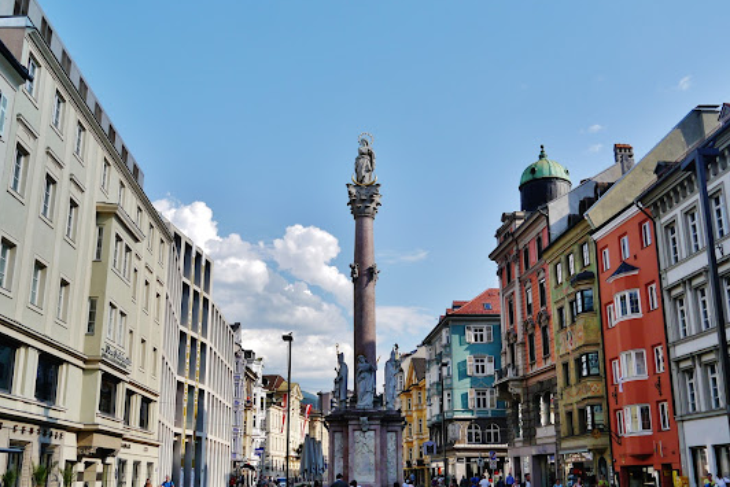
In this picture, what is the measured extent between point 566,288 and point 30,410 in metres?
32.2

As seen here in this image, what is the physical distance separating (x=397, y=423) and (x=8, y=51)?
19.3 m

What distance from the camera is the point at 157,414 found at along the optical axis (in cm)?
4758

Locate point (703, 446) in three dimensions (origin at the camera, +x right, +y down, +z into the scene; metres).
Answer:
(14.90, 8.95, 32.98)

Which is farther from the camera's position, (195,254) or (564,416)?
(195,254)

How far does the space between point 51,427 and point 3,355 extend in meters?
5.35

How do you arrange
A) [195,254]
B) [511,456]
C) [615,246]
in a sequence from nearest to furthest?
[615,246] < [511,456] < [195,254]

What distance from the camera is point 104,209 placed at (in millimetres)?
36638

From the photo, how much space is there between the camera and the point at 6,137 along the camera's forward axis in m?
26.6

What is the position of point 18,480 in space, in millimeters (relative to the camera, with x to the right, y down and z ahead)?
(-13103, 8979, 28017)

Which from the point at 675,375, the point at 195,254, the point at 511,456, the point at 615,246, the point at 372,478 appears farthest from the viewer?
the point at 195,254

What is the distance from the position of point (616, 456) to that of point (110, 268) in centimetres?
2792

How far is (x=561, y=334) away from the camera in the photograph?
47.4 m

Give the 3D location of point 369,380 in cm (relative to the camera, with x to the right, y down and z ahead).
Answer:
(18, 523, 2845)

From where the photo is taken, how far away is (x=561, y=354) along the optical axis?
47204 mm

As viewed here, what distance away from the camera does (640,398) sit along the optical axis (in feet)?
124

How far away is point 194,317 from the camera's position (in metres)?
69.0

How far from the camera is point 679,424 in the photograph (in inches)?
1366

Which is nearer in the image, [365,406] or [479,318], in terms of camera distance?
[365,406]

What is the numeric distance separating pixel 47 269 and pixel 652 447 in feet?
96.6

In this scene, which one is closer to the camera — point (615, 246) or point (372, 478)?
point (372, 478)

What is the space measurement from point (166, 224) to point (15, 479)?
27.8 m

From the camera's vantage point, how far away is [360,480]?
27.3 metres
